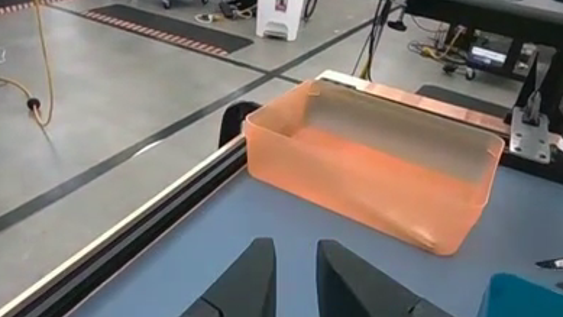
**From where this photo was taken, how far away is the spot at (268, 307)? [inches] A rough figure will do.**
3 inches

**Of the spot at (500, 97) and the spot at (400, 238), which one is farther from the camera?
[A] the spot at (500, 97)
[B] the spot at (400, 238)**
[A] the spot at (500, 97)

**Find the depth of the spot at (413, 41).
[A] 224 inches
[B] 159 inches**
[B] 159 inches

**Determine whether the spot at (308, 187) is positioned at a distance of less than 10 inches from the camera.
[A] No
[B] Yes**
[A] No

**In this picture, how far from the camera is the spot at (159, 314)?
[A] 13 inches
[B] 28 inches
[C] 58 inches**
[A] 13 inches

